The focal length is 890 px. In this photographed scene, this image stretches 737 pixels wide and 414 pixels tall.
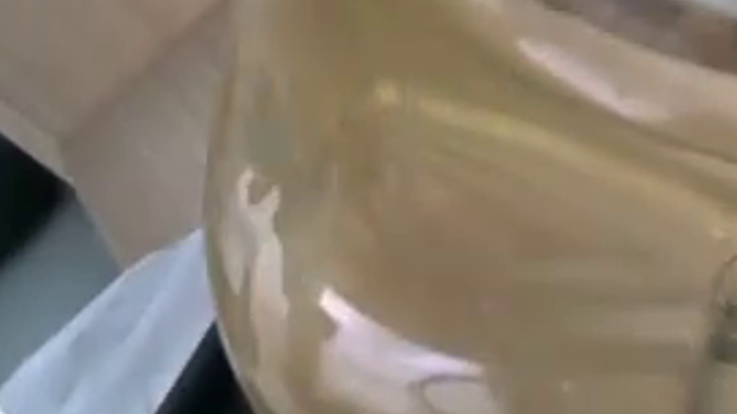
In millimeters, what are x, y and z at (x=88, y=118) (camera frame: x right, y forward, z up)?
(-211, 728, 68)

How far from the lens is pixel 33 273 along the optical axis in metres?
1.761

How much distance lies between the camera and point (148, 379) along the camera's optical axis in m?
0.423

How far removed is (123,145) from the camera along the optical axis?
0.687 m

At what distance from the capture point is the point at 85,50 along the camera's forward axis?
70.2cm

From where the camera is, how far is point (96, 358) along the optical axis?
406mm

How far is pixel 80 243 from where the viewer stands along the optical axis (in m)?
1.753

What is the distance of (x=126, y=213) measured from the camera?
25.26 inches

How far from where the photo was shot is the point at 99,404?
39.9 centimetres

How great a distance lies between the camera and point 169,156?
653mm
